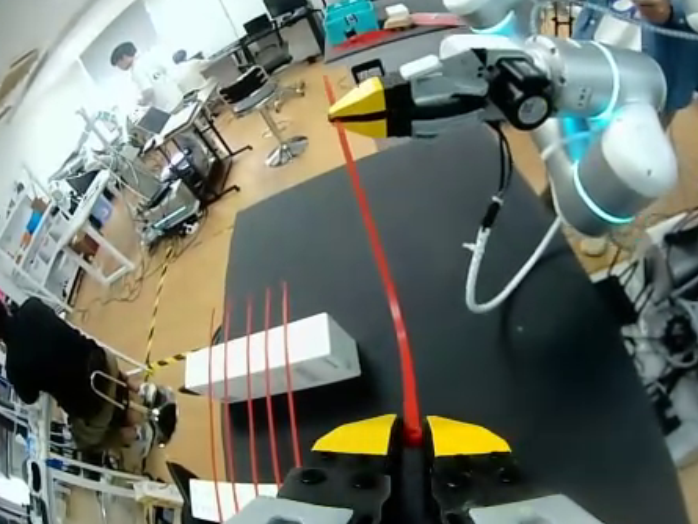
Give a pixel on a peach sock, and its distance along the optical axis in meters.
No peach sock in view, so I can't say.
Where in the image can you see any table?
column 551, row 342
